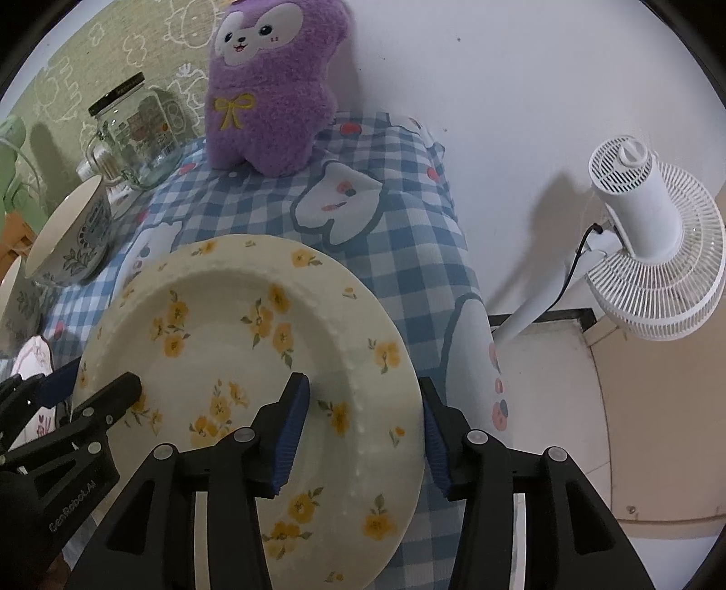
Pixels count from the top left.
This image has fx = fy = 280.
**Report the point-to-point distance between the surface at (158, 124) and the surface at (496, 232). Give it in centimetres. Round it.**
58 cm

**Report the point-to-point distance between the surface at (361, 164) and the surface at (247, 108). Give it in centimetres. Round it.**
11 cm

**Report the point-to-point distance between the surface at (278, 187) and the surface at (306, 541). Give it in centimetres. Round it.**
24 cm

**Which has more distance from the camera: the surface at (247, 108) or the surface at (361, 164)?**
the surface at (361, 164)

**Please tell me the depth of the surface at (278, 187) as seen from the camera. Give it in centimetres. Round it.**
21 cm

